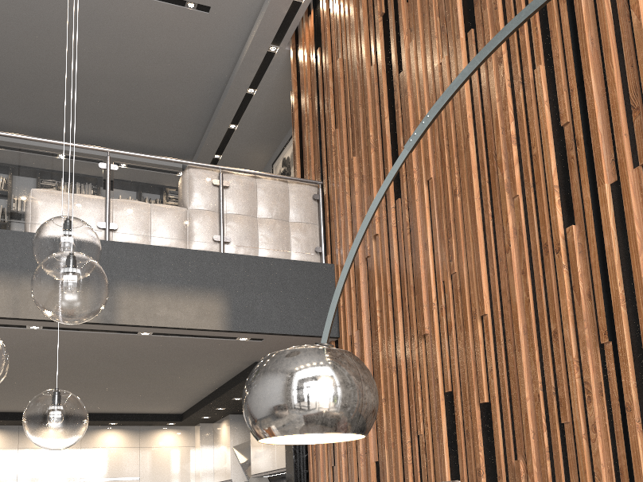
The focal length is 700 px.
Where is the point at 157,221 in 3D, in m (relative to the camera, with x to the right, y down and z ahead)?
(-1.21, -0.13, 5.26)

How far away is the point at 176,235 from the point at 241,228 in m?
0.51

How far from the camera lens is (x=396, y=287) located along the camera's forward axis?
15.1 feet

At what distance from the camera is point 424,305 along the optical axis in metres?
4.22

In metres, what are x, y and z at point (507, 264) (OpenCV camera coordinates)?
(0.93, 0.12, 3.53)

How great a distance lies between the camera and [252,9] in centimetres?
707

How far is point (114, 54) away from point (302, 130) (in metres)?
2.31

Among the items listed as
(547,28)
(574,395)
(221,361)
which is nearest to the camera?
(574,395)

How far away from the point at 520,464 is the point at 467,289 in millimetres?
1045

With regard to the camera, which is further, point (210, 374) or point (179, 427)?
point (179, 427)

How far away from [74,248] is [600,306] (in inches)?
82.4

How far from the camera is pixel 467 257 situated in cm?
388

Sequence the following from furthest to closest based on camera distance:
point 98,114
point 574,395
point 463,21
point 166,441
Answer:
point 166,441
point 98,114
point 463,21
point 574,395

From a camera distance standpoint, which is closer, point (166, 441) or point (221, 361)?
point (221, 361)

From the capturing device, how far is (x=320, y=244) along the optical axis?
579 centimetres

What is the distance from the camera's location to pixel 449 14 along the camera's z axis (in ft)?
14.5

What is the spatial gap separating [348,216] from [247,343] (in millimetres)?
1261

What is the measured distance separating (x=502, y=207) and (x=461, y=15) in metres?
1.29

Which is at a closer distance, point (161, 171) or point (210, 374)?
point (161, 171)

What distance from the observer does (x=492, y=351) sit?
3.57 metres

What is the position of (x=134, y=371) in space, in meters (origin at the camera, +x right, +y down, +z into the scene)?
(-1.71, 1.19, 6.29)

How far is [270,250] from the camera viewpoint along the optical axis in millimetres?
5567

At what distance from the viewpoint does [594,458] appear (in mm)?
2781
